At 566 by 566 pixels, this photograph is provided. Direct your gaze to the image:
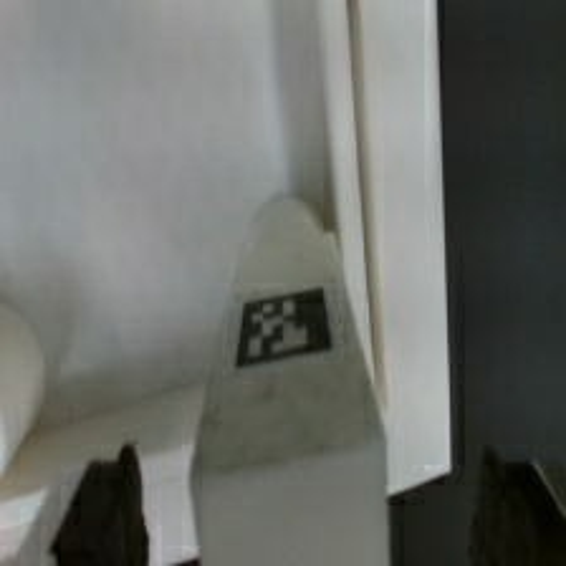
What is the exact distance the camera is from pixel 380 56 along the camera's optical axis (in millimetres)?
116

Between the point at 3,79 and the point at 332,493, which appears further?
the point at 3,79

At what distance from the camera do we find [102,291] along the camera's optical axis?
0.512 feet

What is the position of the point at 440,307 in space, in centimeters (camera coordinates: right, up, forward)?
(5.0, -0.5, 13.1)

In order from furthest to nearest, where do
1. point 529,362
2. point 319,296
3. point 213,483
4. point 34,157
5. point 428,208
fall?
point 529,362 → point 34,157 → point 428,208 → point 319,296 → point 213,483

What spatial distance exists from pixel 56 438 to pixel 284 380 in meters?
0.125

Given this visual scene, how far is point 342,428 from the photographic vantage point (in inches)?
2.64

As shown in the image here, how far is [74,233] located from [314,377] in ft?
0.377

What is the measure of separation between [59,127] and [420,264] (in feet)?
0.421

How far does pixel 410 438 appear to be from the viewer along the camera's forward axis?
0.459ft

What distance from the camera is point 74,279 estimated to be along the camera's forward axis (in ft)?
0.508

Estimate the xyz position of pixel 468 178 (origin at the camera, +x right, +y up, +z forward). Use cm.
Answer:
(6.9, 2.1, 15.1)

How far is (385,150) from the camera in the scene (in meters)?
0.121

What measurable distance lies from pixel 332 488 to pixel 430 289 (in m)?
0.077

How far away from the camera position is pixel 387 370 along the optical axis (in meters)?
0.135

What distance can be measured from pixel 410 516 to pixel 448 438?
0.163ft

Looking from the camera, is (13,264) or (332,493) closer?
(332,493)

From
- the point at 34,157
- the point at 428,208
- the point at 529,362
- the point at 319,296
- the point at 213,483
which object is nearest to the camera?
the point at 213,483

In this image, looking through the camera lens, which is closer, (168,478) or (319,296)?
(319,296)

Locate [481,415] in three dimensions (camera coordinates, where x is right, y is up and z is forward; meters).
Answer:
(0.083, -0.033, 0.172)

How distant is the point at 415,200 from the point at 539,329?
7.9cm

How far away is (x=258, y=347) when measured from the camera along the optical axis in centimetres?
8.8

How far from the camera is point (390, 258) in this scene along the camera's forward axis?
0.419ft
